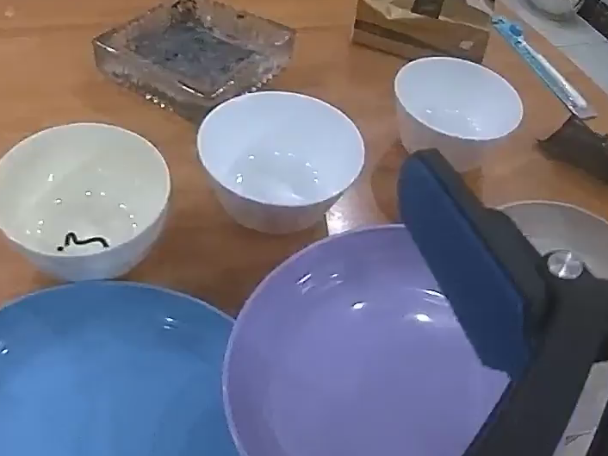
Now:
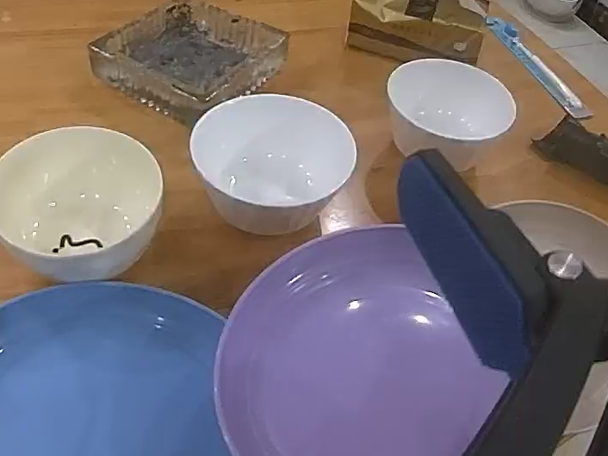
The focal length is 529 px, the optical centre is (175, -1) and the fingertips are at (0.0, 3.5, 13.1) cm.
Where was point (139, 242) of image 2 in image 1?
[146, 241]
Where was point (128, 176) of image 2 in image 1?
[135, 173]
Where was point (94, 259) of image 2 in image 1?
[100, 258]
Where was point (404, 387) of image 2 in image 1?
[410, 387]
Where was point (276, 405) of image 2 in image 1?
[285, 406]
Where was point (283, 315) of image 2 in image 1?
[291, 314]
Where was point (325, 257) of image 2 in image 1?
[332, 257]
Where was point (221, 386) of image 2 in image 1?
[230, 387]
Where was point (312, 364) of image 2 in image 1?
[319, 364]
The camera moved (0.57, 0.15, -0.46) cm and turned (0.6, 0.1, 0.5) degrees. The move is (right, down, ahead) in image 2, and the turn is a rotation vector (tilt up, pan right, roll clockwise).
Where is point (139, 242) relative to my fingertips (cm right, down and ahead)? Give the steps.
In image 1: (146, 241)
Lens distortion: too large to triangulate
Depth ≈ 30.2 cm
Right of the camera ≈ -2.2 cm
Down from the camera ≈ 15.0 cm
From the fingertips = (right, down, depth) - fingertips = (-2.2, 15.0, 30.2) - (0.0, 3.5, 13.1) = (-2.2, 11.5, 17.1) cm
Between the fingers? no
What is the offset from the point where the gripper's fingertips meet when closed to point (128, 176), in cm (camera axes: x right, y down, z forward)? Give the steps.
In image 1: (135, 173)
Lens distortion: small
Corrected for the turn = (135, 173) rotated by (-0.6, -0.1, -0.5) degrees = (135, 180)
Parallax in x = 135 - 128 = 7 px, too small to triangulate
Depth ≈ 36.7 cm
Right of the camera ≈ -3.4 cm
Down from the camera ≈ 12.8 cm
From the fingertips = (right, down, depth) - fingertips = (-3.4, 12.8, 36.7) - (0.0, 3.5, 13.1) = (-3.4, 9.3, 23.6) cm
Between the fingers? no
